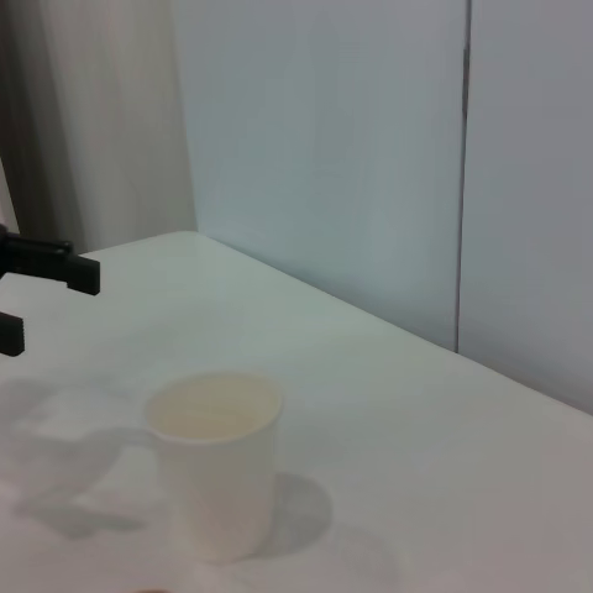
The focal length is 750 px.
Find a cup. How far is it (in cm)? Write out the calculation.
Location: (213, 463)
Edges: (213, 373), (213, 560)
Size in pixels = 560 - 373 = 187 px
Real size ≈ 9.9 cm
Distance from the camera = focal length · real size / size in pixels = 750 · 9.9 / 187 = 39.7 cm
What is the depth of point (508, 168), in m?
0.501
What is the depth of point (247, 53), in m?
0.704
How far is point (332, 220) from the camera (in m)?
0.674
